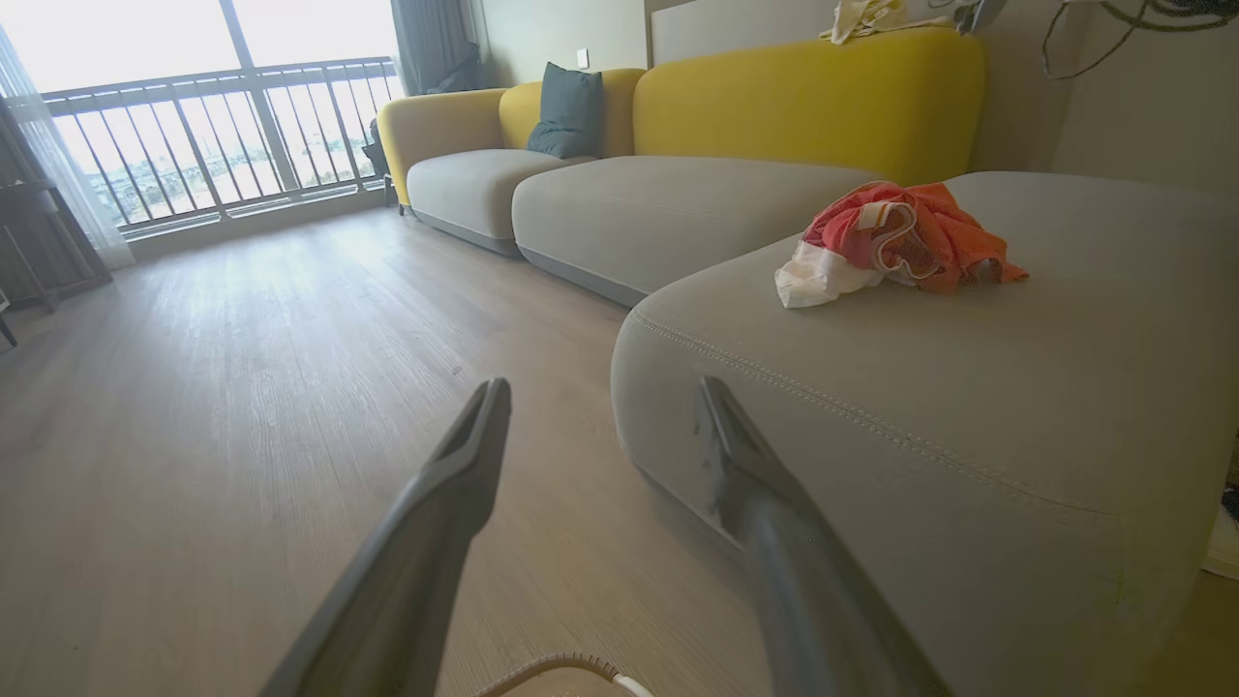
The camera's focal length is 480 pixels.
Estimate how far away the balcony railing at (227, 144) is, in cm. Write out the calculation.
Actual size ≈ 81.1 cm
Edges: (219, 72), (236, 214)
Apparent size = √((236 − 219)² + (214 − 72)²) = 143 px
Depth = focal length × actual size ÷ apparent size = 480 × 81.1 ÷ 143 = 272.2 cm
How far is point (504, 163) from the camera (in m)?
1.886
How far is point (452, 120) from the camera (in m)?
2.521
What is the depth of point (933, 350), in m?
0.413
